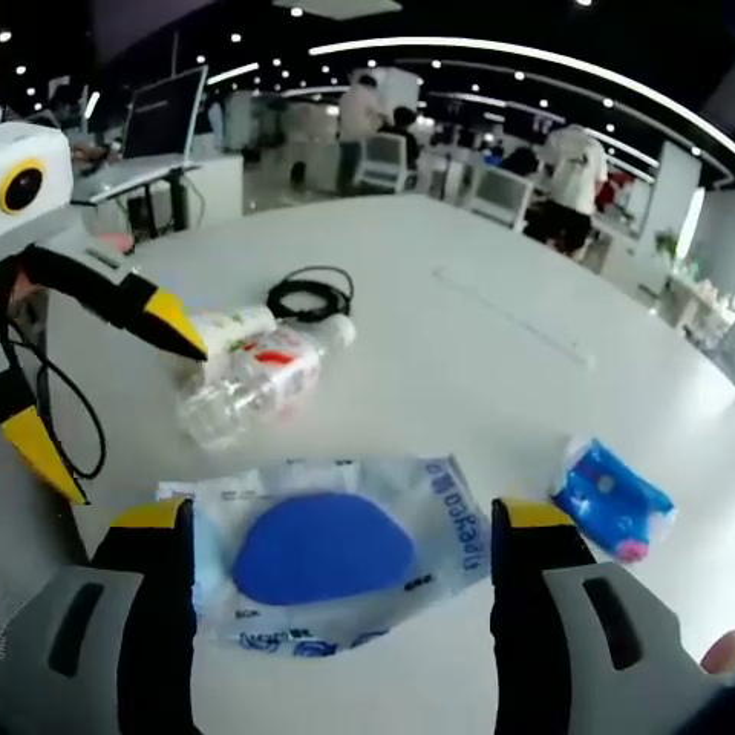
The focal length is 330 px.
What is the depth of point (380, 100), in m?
2.611
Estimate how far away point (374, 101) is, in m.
2.587
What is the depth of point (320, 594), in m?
0.153
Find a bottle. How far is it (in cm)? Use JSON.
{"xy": [277, 366], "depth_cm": 24.4}
